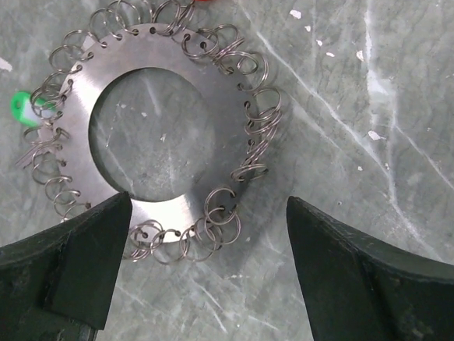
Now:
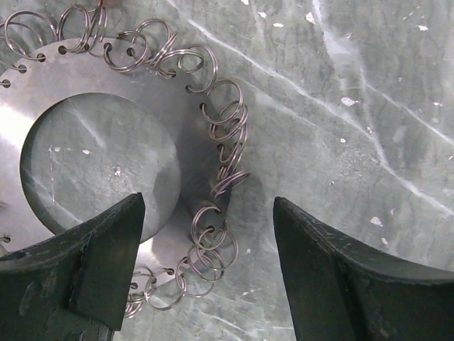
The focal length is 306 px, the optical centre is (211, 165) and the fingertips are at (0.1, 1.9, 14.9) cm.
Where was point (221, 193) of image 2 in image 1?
[240, 180]
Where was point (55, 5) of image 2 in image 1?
out of view
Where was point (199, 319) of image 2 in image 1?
[188, 285]
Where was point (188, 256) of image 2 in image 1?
[196, 225]
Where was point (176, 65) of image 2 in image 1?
[236, 64]
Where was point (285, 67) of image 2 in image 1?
[326, 91]
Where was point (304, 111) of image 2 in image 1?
[332, 132]
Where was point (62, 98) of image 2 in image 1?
[140, 67]
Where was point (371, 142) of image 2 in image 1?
[385, 177]
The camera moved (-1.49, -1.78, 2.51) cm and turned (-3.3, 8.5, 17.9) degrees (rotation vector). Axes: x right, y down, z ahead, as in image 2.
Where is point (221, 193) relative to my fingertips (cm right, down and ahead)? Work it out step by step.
In image 1: (240, 180)
Lens distortion: small
With the camera's turn undone = (240, 180) rotated by (3.3, -8.5, -17.9) degrees = (196, 160)
Parallax in y = 160 - 193 = -33 px
Pixels from centre = 160 - 165 = -5 px
Depth = (focal length × move down - pixels from centre × move ahead) / parallax = (306 × (-1.78) - (-5) × 2.51) / (-33) = (-544.68 - (-12.55)) / (-33) = -532.13 / (-33) = 16.1 cm
Right of the camera = (x - centre x) × depth / focal length = (221 - 211) × 16.1 / 306 = 0.5 cm
Down from the camera = (y - centre y) × depth / focal length = (193 - 165) × 16.1 / 306 = 1.5 cm
Offset = (right, down, depth) - fingertips = (0.5, 1.5, 16.1) - (0.1, 1.9, 14.9) = (0.4, -0.4, 1.2) cm
Would closing now pinch that exact spot? maybe
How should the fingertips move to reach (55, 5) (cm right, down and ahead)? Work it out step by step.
In image 1: out of view, so can't triangulate
Depth ≈ 15.2 cm
Right of the camera ≈ -7.8 cm
Down from the camera ≈ -8.1 cm
Offset = (right, down, depth) - fingertips = (-7.8, -8.1, 15.2) - (0.1, 1.9, 14.9) = (-7.9, -10.0, 0.3) cm
Would closing now pinch that exact spot? no
